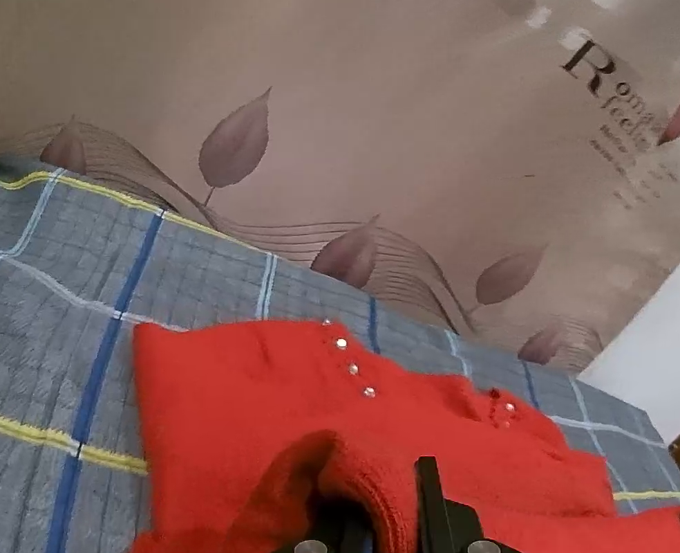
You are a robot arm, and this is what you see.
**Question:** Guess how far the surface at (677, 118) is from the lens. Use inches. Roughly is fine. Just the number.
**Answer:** 13

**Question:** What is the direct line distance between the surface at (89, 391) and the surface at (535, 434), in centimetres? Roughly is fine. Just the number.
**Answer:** 36

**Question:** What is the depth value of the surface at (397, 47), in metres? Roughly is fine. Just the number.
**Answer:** 0.30

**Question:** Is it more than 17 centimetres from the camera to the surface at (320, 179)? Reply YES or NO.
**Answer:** YES

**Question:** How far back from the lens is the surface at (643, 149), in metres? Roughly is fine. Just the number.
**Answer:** 0.32

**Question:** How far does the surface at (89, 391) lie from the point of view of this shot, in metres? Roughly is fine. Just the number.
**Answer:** 0.20

